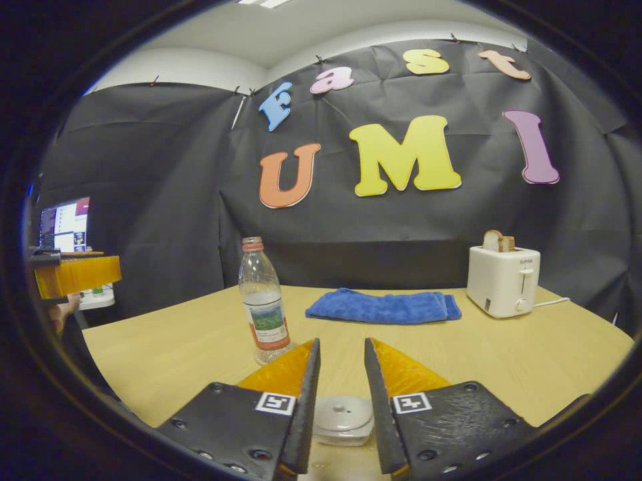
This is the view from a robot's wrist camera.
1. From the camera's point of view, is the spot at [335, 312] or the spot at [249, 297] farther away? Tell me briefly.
I'd go with the spot at [335, 312].
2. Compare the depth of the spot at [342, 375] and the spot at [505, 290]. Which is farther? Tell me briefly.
The spot at [505, 290] is farther.
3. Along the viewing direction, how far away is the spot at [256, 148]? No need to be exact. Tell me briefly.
Close to 101 centimeters.
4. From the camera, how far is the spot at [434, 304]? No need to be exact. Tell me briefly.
Depth: 47 centimeters.
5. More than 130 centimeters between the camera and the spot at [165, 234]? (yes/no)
No.
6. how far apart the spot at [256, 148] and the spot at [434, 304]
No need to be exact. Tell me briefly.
They're about 108 centimeters apart.
